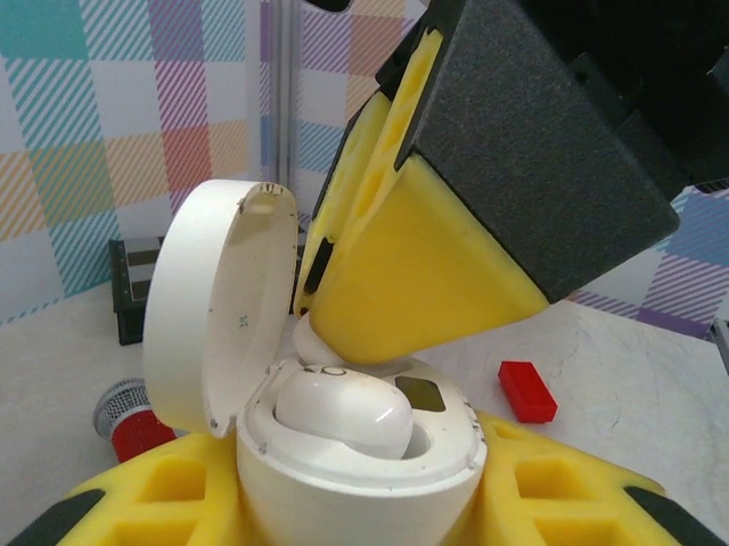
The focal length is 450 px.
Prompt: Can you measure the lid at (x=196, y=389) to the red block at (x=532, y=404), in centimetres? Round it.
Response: Around 40 centimetres.

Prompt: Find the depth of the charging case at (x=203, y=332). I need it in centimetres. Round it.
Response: About 6 centimetres.

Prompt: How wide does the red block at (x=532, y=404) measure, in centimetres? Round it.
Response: 4 centimetres

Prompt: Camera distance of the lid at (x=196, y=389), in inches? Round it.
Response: Roughly 2 inches.

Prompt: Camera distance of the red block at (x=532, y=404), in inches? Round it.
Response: About 16 inches.

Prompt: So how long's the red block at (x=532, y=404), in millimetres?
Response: I'd guess 64 millimetres.

